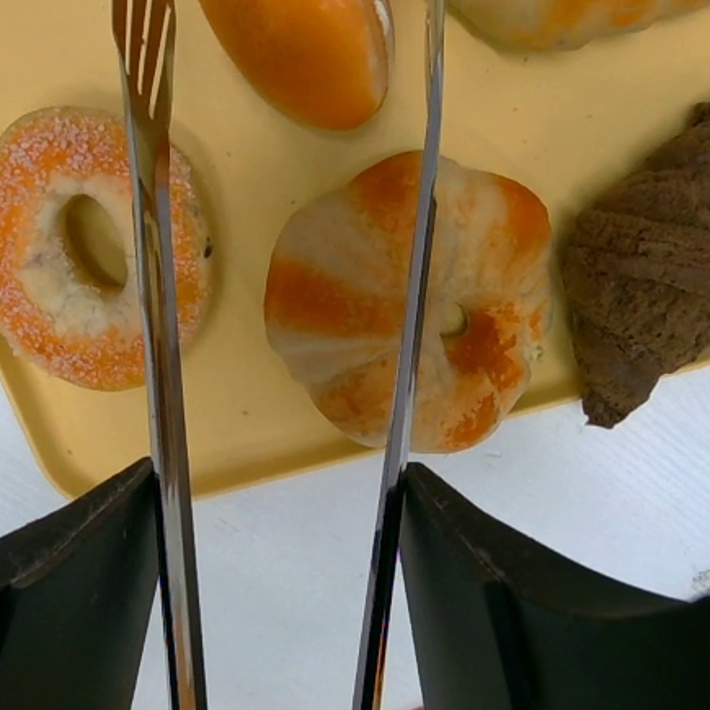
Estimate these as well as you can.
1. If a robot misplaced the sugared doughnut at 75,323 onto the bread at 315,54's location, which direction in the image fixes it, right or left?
left
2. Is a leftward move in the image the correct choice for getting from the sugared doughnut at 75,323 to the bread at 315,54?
no
